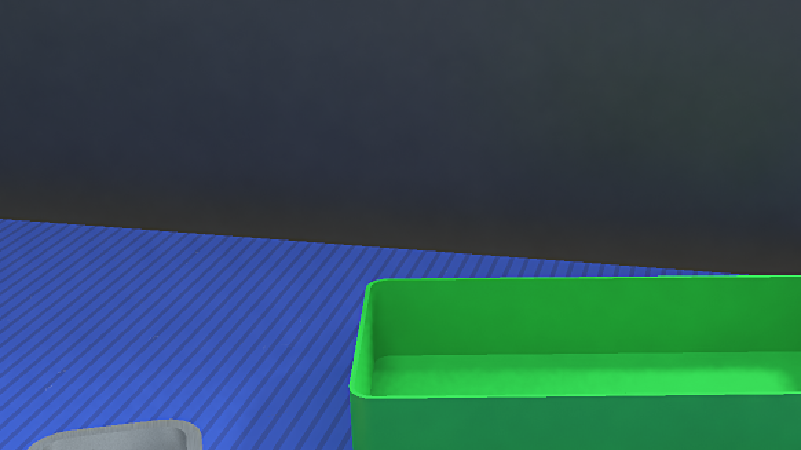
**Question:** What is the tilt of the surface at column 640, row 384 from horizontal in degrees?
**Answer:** 0

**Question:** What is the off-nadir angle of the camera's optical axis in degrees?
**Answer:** 69

